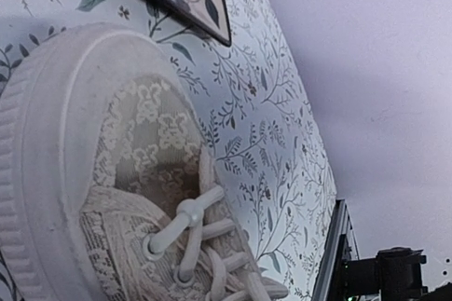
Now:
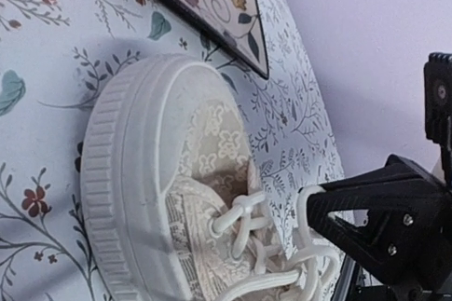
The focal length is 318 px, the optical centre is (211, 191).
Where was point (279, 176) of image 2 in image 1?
[249, 154]
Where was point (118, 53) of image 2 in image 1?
[37, 32]
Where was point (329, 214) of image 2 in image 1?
moved
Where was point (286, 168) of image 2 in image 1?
[257, 143]
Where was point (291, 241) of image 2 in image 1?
[267, 226]
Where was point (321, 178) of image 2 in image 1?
[298, 150]
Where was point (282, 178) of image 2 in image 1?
[253, 156]
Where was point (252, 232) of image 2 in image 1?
[206, 243]
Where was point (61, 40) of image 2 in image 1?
out of view
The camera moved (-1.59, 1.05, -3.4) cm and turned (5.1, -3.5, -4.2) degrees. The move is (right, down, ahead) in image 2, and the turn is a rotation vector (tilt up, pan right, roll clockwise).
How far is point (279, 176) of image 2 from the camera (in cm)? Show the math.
Match in image 1: (249, 154)
Lens distortion: small
Without the rotation = (249, 154) rotated by (-5.1, 3.5, 4.2) degrees = (270, 186)
Disparity in y = 186 − 176 = 10 px
Pixels from centre = 186 − 191 = -5 px
Depth = (focal length × move down − pixels from centre × move ahead) / disparity = (318 × 1.05 − (-5) × (-3.4)) / 10 = (333.9 − 17) / 10 = 316.9 / 10 = 31.7 cm
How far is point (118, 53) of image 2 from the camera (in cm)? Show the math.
Match in image 1: (37, 32)
Lens distortion: too large to triangulate
Depth ≈ 17.0 cm
